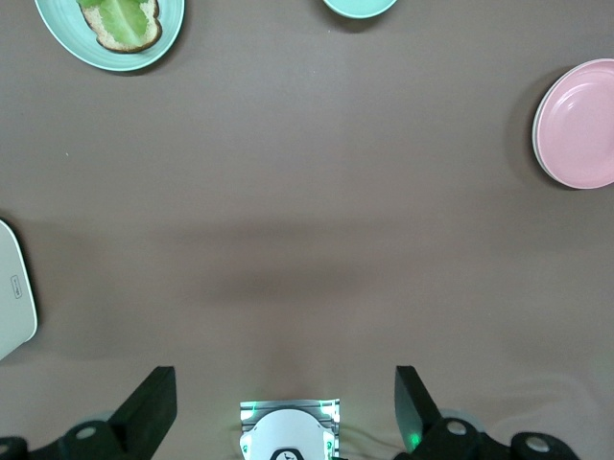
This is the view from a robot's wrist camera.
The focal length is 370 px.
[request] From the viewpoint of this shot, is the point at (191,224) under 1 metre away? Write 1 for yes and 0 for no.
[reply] 1
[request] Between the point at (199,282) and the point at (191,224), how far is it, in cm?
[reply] 10.3
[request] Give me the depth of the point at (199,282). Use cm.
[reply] 64.6
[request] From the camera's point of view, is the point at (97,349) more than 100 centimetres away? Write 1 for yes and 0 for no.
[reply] 0
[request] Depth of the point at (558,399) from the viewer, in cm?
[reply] 75.7
